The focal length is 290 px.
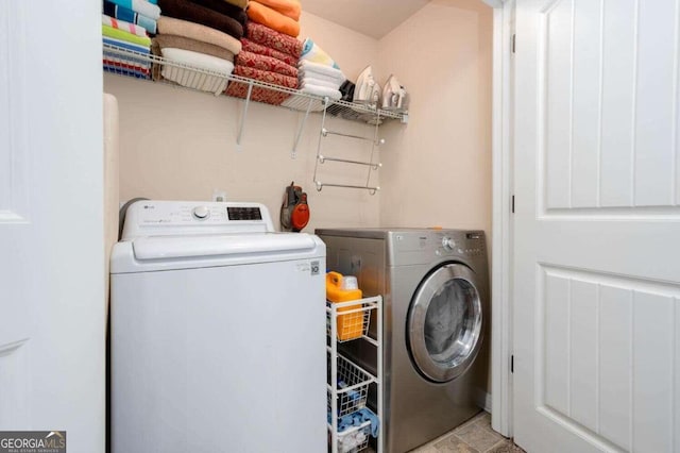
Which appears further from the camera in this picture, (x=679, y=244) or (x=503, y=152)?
(x=503, y=152)

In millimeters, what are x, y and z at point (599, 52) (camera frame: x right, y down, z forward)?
(948, -634, 1047)

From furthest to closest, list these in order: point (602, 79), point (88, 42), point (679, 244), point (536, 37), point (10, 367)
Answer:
point (536, 37)
point (602, 79)
point (679, 244)
point (88, 42)
point (10, 367)

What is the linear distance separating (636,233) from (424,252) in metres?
0.72

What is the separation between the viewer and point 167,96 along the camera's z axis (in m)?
1.61

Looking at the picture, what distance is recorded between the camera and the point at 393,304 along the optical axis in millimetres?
1270

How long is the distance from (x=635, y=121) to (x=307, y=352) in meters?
1.39

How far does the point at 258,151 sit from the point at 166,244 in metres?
1.15

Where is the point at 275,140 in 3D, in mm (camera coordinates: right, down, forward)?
(-433, -576, 1933)

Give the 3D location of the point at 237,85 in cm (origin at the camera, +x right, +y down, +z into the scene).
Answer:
(-57, -78, 160)

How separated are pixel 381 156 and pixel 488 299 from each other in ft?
4.42

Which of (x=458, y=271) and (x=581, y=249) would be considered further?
(x=458, y=271)

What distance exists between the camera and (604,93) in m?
1.04

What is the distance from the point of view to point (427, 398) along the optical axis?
1367 mm

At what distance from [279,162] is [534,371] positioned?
5.91 feet

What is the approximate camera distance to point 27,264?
470 mm

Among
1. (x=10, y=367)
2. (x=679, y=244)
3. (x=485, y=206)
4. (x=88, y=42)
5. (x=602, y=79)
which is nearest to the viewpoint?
(x=10, y=367)

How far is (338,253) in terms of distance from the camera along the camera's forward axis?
163 centimetres

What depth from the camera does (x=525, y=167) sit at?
130 cm

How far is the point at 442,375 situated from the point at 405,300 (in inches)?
17.8

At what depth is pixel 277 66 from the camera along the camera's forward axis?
1.53 meters

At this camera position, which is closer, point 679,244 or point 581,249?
point 679,244

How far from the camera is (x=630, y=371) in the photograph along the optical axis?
98 cm
